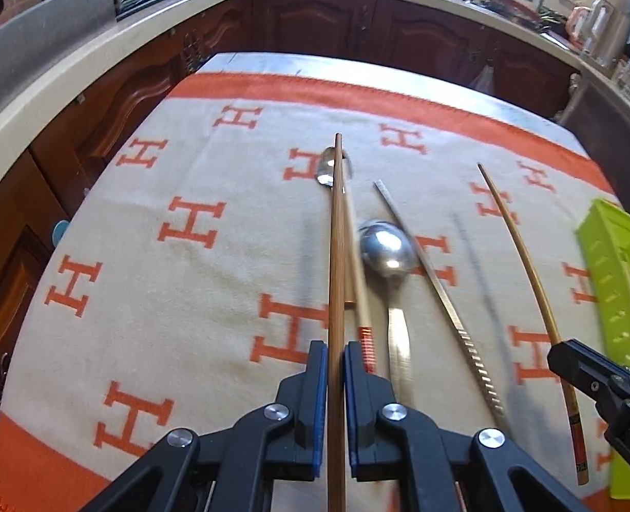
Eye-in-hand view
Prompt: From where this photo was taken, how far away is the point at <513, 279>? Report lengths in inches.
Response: Its depth is about 8.4 inches.

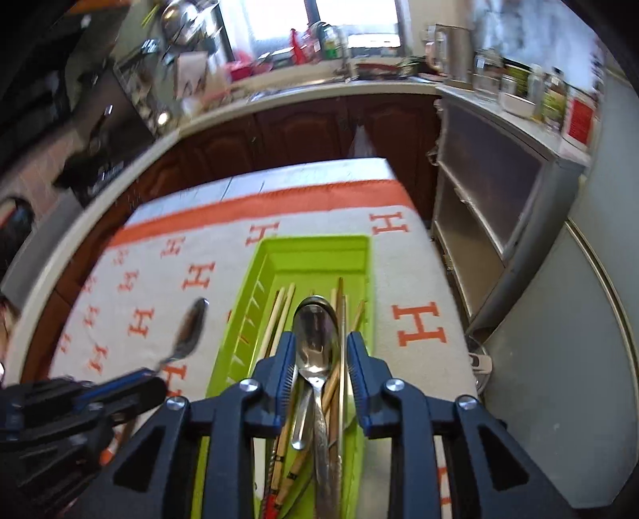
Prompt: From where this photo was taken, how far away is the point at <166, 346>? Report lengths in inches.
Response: Its depth is about 9.4 inches.

